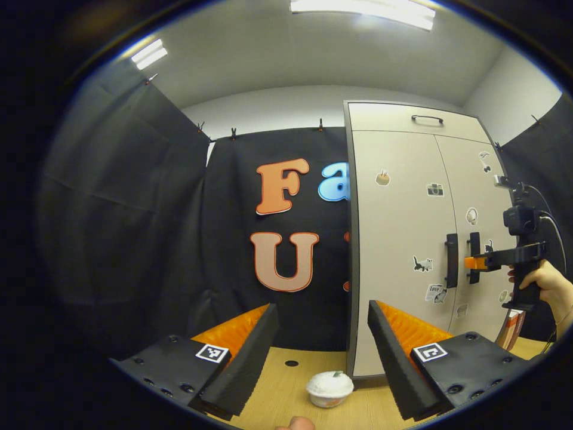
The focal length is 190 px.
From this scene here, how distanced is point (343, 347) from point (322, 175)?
3.427 feet

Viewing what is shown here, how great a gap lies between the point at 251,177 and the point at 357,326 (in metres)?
0.90

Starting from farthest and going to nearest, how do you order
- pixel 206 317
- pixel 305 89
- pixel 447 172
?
1. pixel 305 89
2. pixel 206 317
3. pixel 447 172

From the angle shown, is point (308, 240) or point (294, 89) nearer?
point (308, 240)

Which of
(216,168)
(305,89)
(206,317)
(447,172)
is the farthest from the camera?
(305,89)

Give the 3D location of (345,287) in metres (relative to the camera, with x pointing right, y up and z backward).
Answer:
(0.260, -0.383, -0.792)

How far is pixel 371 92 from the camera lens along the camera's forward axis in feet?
5.32

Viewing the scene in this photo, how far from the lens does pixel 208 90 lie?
1.88 metres

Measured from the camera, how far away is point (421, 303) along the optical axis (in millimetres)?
325

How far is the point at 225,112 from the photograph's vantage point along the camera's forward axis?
192.8 centimetres

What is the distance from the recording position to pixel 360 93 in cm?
164.8

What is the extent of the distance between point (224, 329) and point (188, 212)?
0.84 m

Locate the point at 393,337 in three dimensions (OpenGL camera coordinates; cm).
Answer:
(5.8, -8.2, -7.7)

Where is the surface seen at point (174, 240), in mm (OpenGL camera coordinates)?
(-485, -120, -711)

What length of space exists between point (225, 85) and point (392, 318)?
9.058 feet

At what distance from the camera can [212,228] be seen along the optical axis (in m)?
0.90

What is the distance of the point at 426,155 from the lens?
400 millimetres

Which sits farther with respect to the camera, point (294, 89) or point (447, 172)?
point (294, 89)

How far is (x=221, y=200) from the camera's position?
3.134ft

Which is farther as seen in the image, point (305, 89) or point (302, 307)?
point (305, 89)

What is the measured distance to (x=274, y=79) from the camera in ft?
5.75

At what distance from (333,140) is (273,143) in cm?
34.1

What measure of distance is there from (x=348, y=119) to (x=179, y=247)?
85.1 cm
